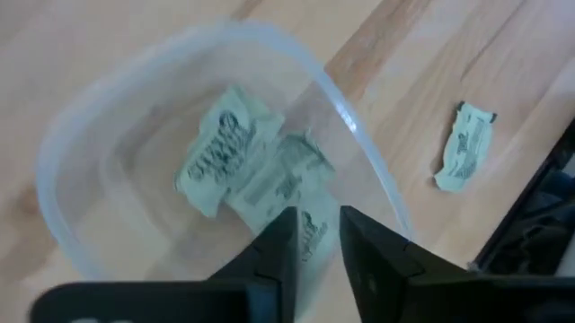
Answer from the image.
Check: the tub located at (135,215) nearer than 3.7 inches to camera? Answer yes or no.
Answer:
No
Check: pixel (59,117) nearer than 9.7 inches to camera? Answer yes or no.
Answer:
Yes
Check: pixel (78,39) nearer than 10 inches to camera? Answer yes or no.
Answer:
Yes
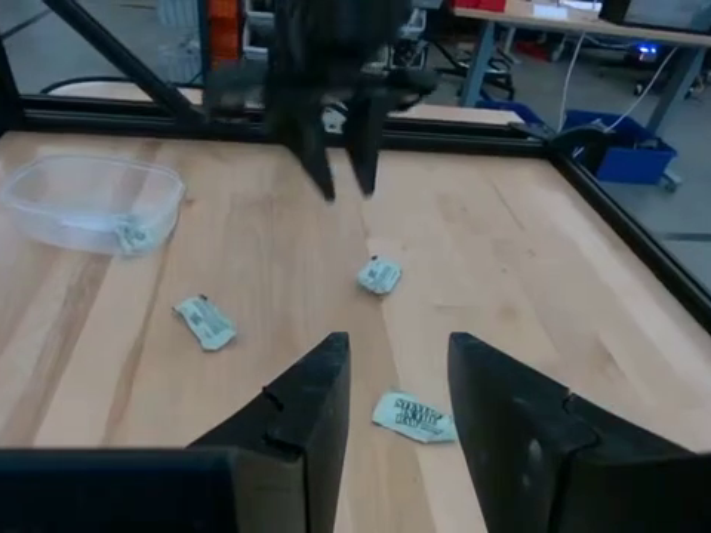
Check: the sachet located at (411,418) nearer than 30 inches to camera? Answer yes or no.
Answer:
Yes
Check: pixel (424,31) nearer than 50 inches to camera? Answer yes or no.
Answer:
No
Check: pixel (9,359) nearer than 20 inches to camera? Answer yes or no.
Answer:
Yes
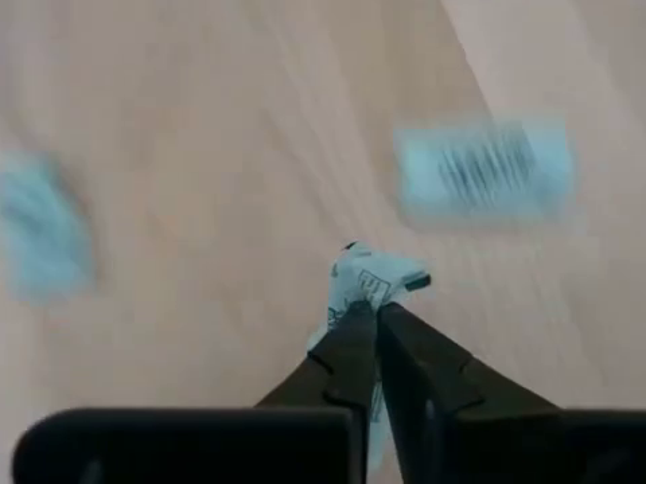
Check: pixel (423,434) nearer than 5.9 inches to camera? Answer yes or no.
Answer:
Yes
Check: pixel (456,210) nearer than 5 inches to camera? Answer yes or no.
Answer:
No
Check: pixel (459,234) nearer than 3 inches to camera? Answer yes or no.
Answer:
No
